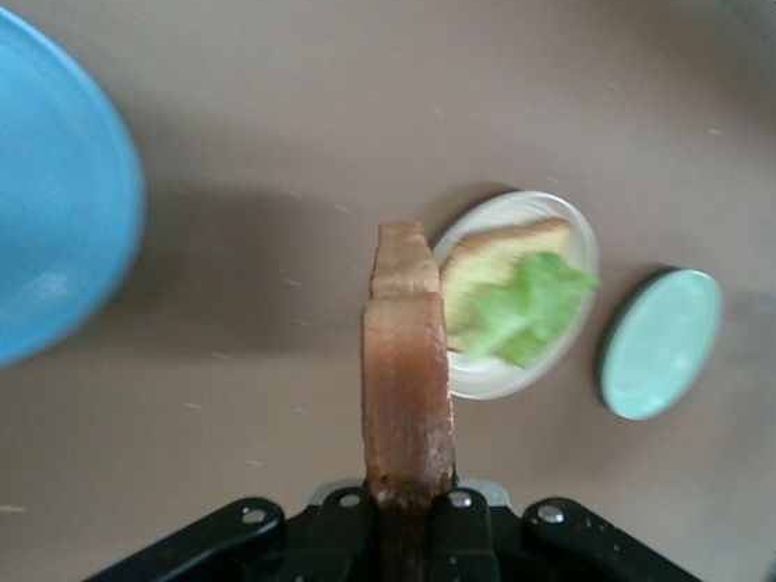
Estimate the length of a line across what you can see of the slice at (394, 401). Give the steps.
Real size ≈ 1.9 cm
Edge pixels: (362, 403), (449, 399)
Size in pixels = √((449 − 362)² + (403 − 399)²) = 87 px
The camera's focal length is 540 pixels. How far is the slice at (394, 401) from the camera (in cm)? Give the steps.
Distance from the camera = focal length × real size / size in pixels = 540 × 1.9 / 87 = 11.8 cm
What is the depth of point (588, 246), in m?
0.521
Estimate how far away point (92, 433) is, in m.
0.349
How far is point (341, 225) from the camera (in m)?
0.394
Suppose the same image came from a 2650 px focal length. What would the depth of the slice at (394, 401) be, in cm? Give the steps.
Distance from the camera = focal length × real size / size in pixels = 2650 × 1.9 / 87 = 57.9 cm
